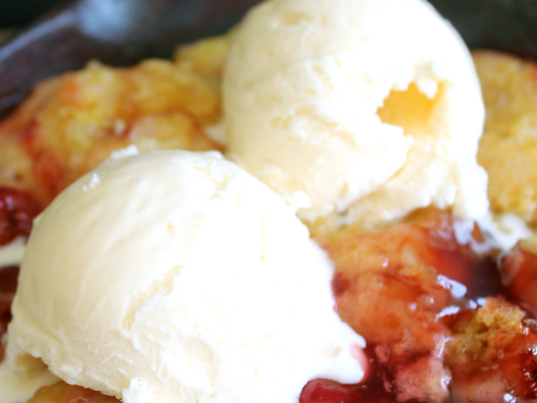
<question>Relative to the camera, is the spot at pixel (505, 182) farther off than the vanilla ice cream scoop at pixel (180, 298)?</question>
<answer>Yes</answer>
<question>distance from camera to the spot at pixel (86, 152)? I need it in cm. Round it.</question>
<answer>It's 26 cm away.</answer>
<question>the depth at the spot at pixel (103, 342)? I need it in cm. Round it.</question>
<answer>I'd estimate 21 cm.</answer>
<question>How far from the camera would you say the spot at pixel (508, 398) is? I need it in cm. Round it.</question>
<answer>The spot at pixel (508, 398) sits about 21 cm away.</answer>
<question>The spot at pixel (86, 152) is how far from the vanilla ice cream scoop at pixel (180, 298)? I need it in cm. Round it.</question>
<answer>6 cm or so.</answer>
